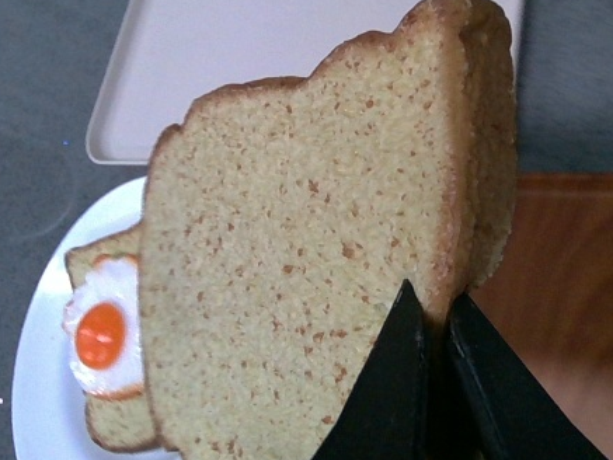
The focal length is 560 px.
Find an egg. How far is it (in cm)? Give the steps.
Position in the image: (103, 327)
Opposite edges: (98, 259), (105, 397)
Apparent size = sqrt((105 - 98)^2 + (397 - 259)^2) = 138 px
Physical size: about 8.6 cm
Depth = focal length * physical size / apparent size = 560 * 8.6 / 138 = 34.9 cm
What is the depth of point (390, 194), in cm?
10.5
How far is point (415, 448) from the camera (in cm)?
6.4
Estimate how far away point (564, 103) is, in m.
0.281
